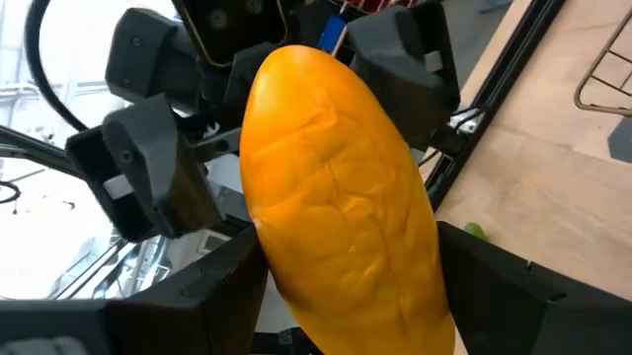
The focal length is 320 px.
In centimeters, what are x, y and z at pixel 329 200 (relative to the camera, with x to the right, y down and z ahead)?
(0.3, 0.5, 8.0)

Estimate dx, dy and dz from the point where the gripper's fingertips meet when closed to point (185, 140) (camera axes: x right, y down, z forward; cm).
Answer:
(-6.2, -3.4, 1.5)

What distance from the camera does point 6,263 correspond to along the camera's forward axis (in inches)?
109.43

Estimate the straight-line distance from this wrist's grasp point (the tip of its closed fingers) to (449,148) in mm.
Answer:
619

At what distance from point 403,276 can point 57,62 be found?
11.407ft

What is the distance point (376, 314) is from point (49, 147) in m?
0.769

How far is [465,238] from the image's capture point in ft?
0.293

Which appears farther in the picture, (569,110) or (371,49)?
(569,110)

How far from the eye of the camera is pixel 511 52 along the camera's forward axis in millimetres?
637

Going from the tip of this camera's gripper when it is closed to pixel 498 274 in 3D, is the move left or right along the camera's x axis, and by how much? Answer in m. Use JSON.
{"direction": "right", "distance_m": 0.029}

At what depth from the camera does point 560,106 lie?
0.484 metres

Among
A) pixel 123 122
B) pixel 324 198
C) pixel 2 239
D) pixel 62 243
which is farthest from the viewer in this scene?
pixel 62 243

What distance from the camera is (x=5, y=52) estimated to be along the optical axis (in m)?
2.192

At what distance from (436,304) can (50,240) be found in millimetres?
4127

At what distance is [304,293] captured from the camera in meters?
0.085

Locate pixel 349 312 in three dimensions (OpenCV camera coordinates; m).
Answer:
(0.008, 0.034, 0.083)

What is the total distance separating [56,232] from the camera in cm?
320.3

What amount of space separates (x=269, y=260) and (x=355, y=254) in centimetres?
2.6

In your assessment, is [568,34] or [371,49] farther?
[568,34]

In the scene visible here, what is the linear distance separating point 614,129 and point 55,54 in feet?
11.263

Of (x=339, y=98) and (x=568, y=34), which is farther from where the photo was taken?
(x=568, y=34)

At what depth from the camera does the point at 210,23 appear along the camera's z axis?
15.6 cm

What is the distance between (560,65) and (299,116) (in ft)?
2.030

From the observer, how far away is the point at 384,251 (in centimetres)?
8.0

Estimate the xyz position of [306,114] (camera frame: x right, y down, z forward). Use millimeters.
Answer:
(-3, -16, 80)

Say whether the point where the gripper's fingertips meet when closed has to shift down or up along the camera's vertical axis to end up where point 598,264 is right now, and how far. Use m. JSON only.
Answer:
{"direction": "down", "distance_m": 0.076}

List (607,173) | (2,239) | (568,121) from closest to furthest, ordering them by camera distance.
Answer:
(607,173)
(568,121)
(2,239)
